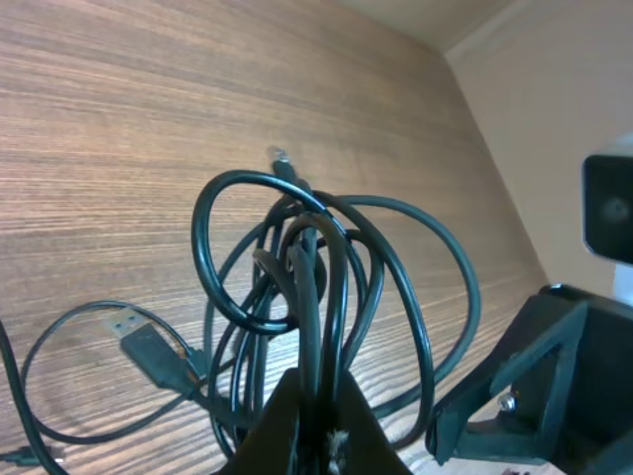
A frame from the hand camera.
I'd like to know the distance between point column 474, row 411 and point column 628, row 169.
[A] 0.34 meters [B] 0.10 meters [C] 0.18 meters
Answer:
[B] 0.10 meters
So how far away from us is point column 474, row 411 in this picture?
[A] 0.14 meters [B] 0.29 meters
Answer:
[A] 0.14 meters
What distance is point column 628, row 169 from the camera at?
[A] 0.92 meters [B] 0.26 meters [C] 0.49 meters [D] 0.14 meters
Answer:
[D] 0.14 meters
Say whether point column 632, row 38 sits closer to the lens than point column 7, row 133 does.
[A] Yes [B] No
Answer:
[B] No
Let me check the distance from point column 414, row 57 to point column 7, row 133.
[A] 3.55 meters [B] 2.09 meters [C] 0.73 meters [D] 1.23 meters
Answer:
[C] 0.73 meters
